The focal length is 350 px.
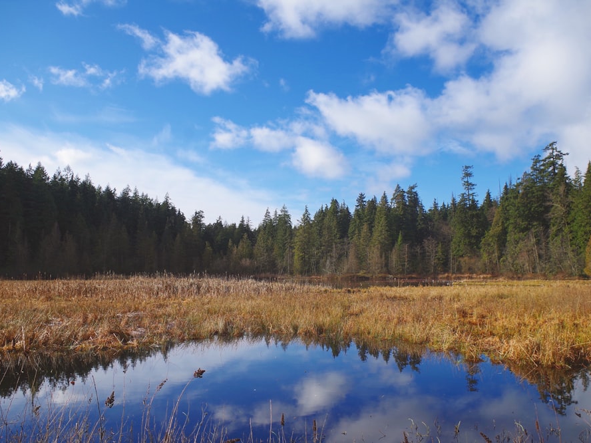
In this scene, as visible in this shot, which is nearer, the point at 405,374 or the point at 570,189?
the point at 405,374

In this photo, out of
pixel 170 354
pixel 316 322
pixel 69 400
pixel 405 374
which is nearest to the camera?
pixel 69 400

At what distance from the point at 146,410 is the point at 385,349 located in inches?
279

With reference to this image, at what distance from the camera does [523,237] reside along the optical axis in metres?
56.2

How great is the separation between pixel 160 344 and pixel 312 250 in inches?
2572

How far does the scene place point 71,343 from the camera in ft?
32.5

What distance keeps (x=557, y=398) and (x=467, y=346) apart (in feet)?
11.1

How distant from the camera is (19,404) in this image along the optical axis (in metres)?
6.31

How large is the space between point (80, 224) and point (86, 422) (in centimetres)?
6458

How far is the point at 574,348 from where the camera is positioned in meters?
9.44

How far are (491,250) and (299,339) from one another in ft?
203

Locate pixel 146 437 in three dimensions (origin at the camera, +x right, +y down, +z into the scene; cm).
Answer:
(-220, 319, 516)

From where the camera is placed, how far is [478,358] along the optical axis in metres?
9.57

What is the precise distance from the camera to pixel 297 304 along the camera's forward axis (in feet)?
53.1

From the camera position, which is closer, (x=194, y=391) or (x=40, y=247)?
(x=194, y=391)

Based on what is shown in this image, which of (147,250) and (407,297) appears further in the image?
(147,250)

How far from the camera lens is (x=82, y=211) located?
69.0 meters

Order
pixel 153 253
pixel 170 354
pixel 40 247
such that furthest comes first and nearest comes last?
pixel 153 253
pixel 40 247
pixel 170 354

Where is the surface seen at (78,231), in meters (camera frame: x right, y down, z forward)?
(-37.00, 1.79, 59.83)

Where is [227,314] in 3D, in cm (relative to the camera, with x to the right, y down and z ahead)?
(-280, 386, 1450)

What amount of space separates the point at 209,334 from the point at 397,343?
6446 mm

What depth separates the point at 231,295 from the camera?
19.4m

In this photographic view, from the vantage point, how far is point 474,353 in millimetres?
9722
